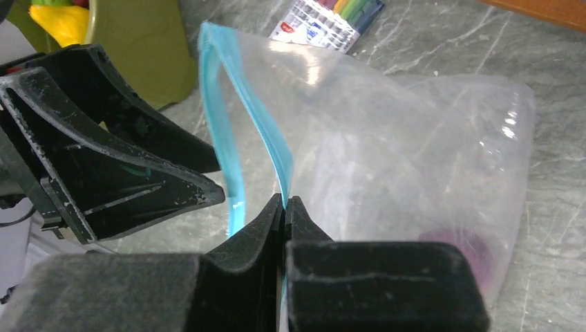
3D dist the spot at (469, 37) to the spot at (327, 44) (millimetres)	149
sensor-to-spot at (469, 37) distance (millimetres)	305
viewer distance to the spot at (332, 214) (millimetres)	357
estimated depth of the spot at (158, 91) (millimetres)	397
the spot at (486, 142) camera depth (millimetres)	297
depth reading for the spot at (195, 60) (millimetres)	442
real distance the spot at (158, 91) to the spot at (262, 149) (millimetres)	159
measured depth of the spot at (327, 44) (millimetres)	353
